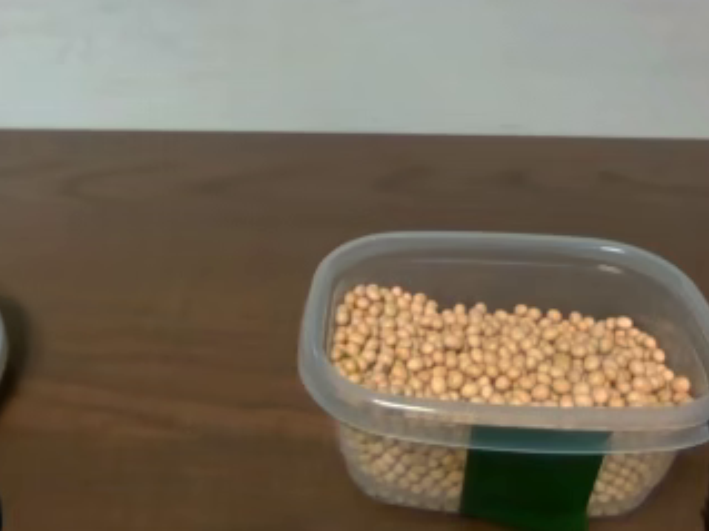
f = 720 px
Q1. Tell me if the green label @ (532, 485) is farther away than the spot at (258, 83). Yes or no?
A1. No

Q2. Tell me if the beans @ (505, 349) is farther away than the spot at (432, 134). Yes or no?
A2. No

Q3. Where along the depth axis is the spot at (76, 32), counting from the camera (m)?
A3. About 0.571 metres

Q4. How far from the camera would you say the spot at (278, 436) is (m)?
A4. About 0.327 metres

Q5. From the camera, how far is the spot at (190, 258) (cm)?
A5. About 45.2 centimetres

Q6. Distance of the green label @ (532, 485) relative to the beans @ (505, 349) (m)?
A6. About 0.057 metres

